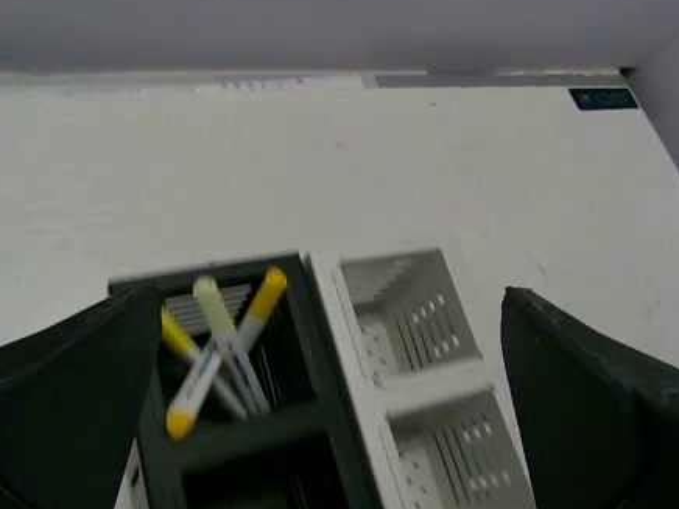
lateral correction for the black container @ (262,506):
left
lateral correction for the white organizer @ (429,389):
right
fingertips to the white organizer @ (429,389) along approach axis (meters):
0.070
approach-axis distance from the fingertips to the black container @ (262,506) (meters):
0.027
